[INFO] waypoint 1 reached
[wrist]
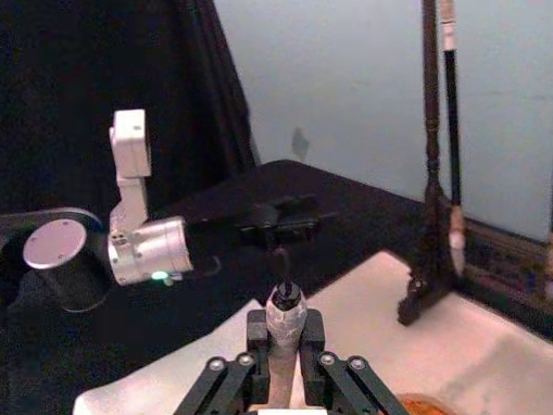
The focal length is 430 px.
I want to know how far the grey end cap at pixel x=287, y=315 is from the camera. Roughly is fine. Maybe 14 centimetres.
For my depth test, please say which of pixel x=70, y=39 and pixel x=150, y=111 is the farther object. Pixel x=150, y=111, I'd say.
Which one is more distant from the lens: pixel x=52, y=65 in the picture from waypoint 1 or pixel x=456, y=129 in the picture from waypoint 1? Pixel x=52, y=65 in the picture from waypoint 1, it's more distant.
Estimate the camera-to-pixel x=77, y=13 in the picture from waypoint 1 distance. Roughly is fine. That's 82 centimetres.
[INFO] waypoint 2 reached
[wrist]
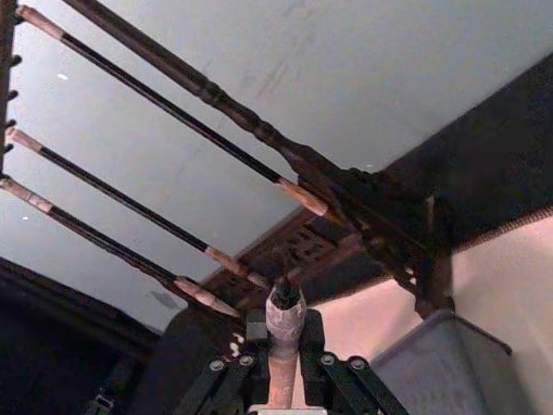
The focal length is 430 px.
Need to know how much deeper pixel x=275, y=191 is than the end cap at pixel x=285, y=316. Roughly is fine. Just about 41 centimetres.
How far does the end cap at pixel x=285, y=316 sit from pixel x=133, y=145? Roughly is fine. Close to 48 centimetres.
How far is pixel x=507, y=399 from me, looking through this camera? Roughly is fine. 20 centimetres from the camera.
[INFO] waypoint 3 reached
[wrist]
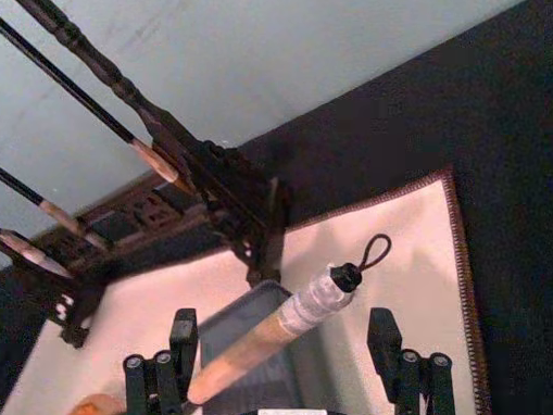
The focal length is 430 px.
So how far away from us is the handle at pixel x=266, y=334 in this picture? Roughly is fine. The handle at pixel x=266, y=334 sits about 17 centimetres away.
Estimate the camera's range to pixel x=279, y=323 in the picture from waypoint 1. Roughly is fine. Roughly 15 centimetres.
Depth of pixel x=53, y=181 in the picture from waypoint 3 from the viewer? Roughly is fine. Estimated at 60 centimetres.
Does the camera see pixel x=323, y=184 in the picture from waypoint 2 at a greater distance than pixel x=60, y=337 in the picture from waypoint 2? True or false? False
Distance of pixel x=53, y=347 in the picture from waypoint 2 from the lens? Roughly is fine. Roughly 100 centimetres from the viewpoint.
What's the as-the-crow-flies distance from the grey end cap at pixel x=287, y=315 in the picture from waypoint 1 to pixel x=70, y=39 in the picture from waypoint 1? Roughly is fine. 88 centimetres or so.
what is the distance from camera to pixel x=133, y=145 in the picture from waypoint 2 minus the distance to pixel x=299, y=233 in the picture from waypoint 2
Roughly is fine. 24 centimetres more distance.
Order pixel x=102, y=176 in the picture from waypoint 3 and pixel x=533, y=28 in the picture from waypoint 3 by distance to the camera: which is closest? Pixel x=533, y=28 in the picture from waypoint 3 is closer to the camera.
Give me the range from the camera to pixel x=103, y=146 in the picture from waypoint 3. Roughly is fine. Depth: 53 centimetres.
